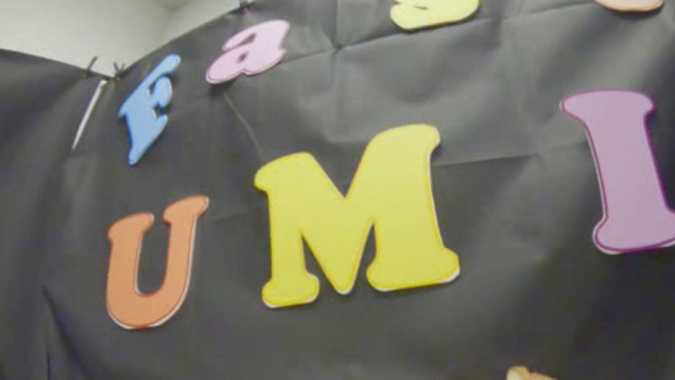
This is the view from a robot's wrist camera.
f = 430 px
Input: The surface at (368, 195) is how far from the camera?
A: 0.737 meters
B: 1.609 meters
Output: A
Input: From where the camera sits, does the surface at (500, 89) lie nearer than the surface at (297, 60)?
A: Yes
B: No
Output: A
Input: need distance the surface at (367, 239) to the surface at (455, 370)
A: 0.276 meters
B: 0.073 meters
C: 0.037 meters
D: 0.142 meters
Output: A
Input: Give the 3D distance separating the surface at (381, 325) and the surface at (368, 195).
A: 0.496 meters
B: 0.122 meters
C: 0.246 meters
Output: C
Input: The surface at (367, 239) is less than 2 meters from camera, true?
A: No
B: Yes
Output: B
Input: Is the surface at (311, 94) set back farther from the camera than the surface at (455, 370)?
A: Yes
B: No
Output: A
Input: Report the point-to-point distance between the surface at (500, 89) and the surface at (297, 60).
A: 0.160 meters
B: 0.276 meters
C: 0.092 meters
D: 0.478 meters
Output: D
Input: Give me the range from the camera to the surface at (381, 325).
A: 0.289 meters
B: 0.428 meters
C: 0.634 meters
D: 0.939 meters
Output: C
